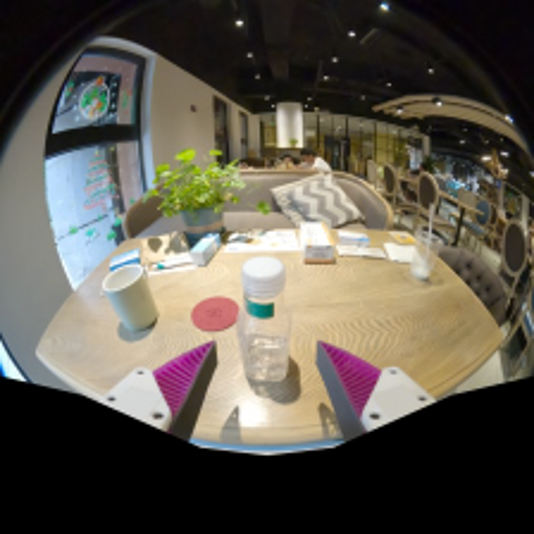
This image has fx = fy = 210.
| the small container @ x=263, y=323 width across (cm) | 5.1 |
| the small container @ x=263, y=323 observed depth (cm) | 19.9 |
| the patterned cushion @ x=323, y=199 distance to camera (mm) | 1279 |
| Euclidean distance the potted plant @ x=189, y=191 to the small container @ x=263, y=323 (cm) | 47.5 |
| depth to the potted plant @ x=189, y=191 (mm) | 531 |
